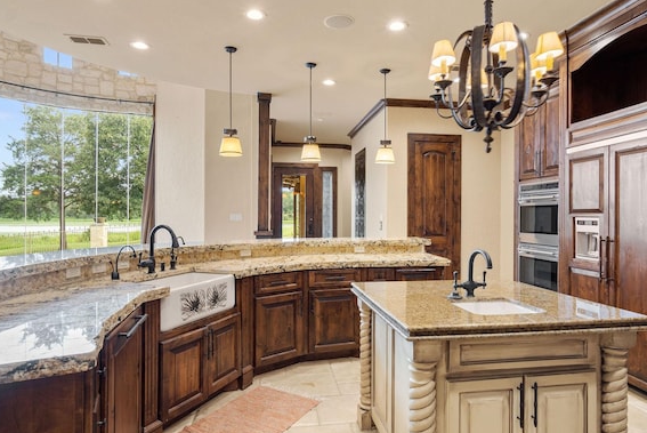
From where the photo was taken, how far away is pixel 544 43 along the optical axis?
2024mm

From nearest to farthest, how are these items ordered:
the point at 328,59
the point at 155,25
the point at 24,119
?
1. the point at 155,25
2. the point at 328,59
3. the point at 24,119

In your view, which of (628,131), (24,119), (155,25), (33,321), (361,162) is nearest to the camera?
(33,321)

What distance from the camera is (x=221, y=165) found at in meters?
5.32

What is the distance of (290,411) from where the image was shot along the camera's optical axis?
2674mm

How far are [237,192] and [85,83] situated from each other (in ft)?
9.98

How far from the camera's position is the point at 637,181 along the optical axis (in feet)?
9.04

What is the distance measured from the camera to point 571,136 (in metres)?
3.40

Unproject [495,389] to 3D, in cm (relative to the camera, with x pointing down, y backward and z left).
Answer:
(70, -160, -70)

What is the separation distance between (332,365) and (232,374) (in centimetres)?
98

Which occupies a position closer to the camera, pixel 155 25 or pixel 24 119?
pixel 155 25

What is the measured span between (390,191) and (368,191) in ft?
3.76

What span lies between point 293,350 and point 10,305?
2.11m

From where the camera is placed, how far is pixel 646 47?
3.30 metres

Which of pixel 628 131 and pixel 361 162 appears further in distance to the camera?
pixel 361 162

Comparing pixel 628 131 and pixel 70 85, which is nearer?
pixel 628 131

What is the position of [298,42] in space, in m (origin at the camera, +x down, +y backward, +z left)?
(-1.54, -3.61, 0.22)

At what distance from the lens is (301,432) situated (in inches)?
95.4

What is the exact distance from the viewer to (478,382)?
5.24 feet

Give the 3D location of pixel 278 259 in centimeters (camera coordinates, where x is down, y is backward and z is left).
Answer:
(39, -365, 40)

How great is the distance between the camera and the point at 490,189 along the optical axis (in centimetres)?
552

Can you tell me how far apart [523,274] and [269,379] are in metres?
2.86

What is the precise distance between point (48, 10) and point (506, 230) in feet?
17.8
